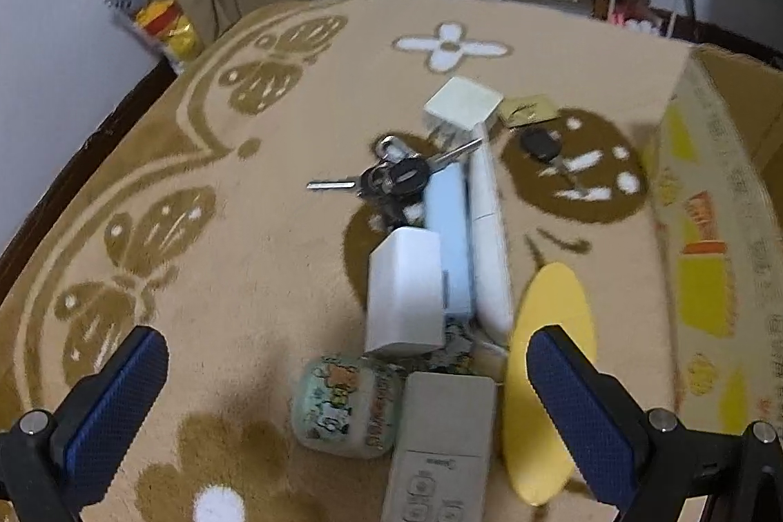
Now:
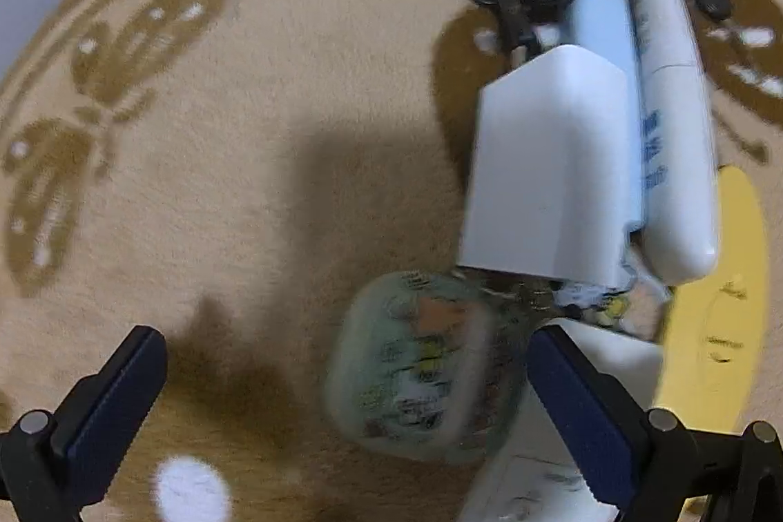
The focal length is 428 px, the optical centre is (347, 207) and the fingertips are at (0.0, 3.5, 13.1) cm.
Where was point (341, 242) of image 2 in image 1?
[298, 348]
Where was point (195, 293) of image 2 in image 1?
[213, 386]
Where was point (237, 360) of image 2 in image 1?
[243, 421]
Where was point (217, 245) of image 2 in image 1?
[225, 357]
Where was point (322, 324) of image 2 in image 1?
[291, 393]
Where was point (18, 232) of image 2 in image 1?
[75, 359]
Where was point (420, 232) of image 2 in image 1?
[342, 338]
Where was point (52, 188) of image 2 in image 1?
[104, 330]
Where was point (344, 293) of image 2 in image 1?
[300, 375]
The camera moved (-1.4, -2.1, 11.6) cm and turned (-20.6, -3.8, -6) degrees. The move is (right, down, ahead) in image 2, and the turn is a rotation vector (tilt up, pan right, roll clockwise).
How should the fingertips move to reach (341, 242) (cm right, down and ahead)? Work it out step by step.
In image 1: (298, 348)
Lens distortion: too large to triangulate
Depth by eye ~ 14.4 cm
Right of the camera = (x - centre x) * depth / focal length = (341 - 347) * 14.4 / 428 = -0.2 cm
Down from the camera = (y - centre y) * depth / focal length = (242 - 207) * 14.4 / 428 = 1.2 cm
From the fingertips = (right, down, depth) - fingertips = (-0.2, 1.2, 14.4) - (0.0, 3.5, 13.1) = (-0.2, -2.3, 1.3) cm
Between the fingers? no
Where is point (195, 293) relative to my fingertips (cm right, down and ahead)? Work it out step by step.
In image 1: (213, 386)
Lens distortion: too large to triangulate
Depth by eye ~ 14.9 cm
Right of the camera ~ -5.6 cm
Down from the camera ~ 3.2 cm
From the fingertips = (right, down, depth) - fingertips = (-5.6, 3.2, 14.9) - (0.0, 3.5, 13.1) = (-5.6, -0.3, 1.8) cm
Between the fingers? no
